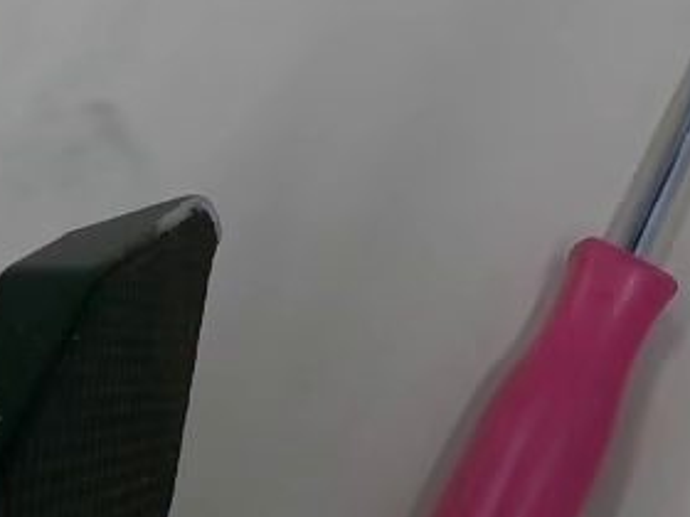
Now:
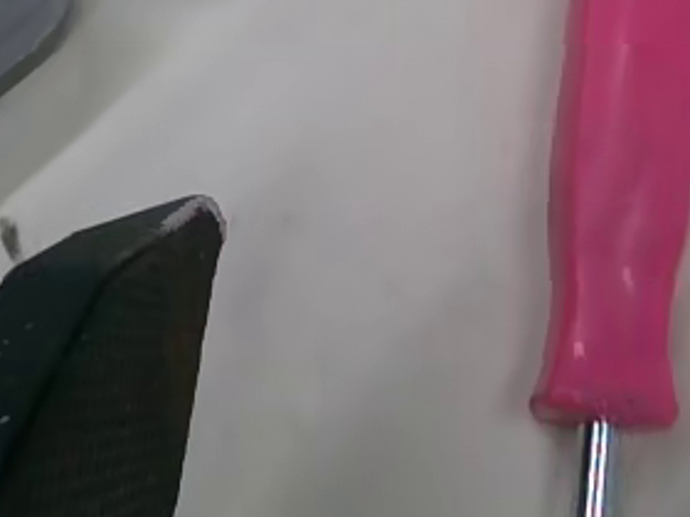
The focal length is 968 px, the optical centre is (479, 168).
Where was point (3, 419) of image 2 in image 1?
on the gripper
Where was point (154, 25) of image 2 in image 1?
out of view
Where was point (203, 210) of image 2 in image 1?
on the gripper
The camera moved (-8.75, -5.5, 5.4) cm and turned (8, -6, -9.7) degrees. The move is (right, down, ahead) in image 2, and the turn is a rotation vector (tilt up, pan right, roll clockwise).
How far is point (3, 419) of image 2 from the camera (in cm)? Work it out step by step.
Match in image 1: it moves with the camera, so can't triangulate
Depth by eye ≈ 6.0 cm
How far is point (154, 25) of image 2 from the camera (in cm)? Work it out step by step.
Match in image 1: out of view, so can't triangulate
Depth by eye ≈ 15.5 cm
